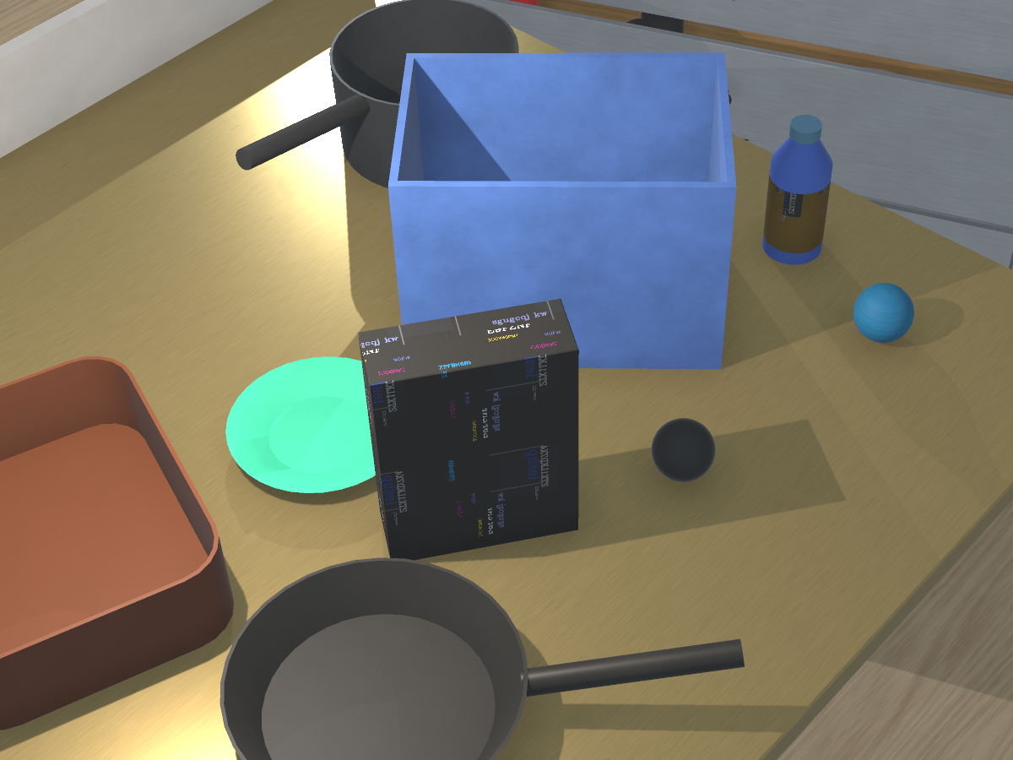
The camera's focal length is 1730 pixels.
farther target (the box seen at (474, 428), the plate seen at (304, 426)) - The plate
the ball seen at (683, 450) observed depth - 1.50 meters
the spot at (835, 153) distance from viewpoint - 2.49 meters
